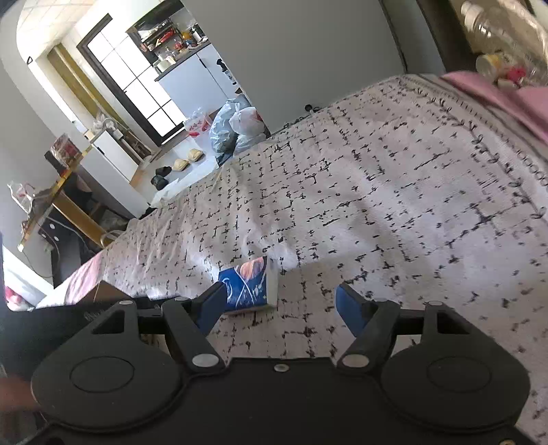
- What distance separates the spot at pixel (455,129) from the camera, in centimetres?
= 25
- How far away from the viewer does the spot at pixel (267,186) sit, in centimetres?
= 40
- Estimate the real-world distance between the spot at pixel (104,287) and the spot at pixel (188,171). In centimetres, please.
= 178
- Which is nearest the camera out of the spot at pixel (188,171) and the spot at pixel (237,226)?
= spot at pixel (237,226)
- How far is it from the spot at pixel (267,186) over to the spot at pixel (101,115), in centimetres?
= 329
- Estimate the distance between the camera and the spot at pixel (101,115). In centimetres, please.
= 242
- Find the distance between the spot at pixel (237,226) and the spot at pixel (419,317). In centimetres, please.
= 32
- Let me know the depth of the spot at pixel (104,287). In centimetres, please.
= 27
